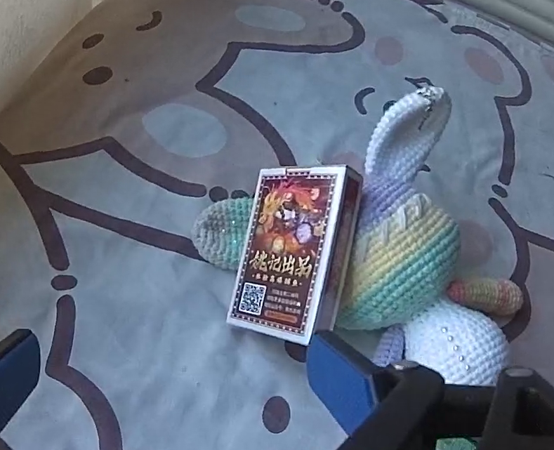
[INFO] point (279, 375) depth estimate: 26.9 centimeters
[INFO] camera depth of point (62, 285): 27.7 centimeters
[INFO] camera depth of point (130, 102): 36.3 centimeters
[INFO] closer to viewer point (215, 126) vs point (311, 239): point (311, 239)
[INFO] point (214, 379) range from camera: 26.2 centimeters
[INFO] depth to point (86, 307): 27.2 centimeters
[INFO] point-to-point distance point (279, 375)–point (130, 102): 21.9 centimeters
